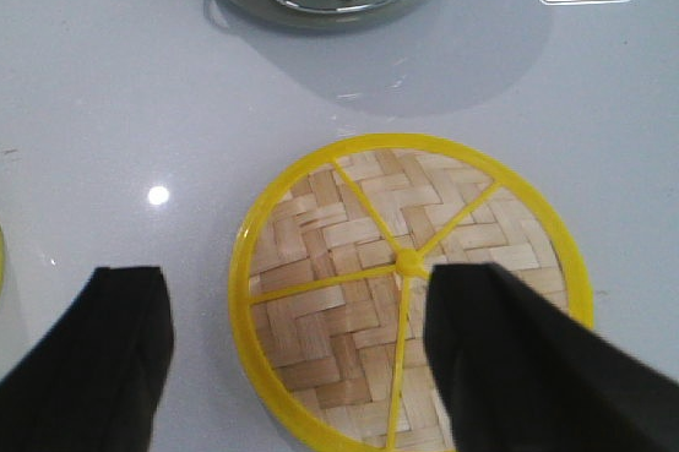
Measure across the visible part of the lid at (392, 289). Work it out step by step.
Physical size: about 22.0 cm
Opposite edges: (268, 407), (515, 174)
Size in pixels = sqrt((515 - 268)^2 + (407 - 174)^2) = 340 px
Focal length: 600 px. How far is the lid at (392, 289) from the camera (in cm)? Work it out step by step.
Depth = focal length * physical size / size in pixels = 600 * 22.0 / 340 = 38.8 cm
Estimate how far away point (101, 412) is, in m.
0.075
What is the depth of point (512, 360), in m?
0.085
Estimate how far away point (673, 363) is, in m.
0.361
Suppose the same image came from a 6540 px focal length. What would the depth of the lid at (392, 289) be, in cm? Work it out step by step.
Depth = focal length * physical size / size in pixels = 6540 * 22.0 / 340 = 423.2 cm
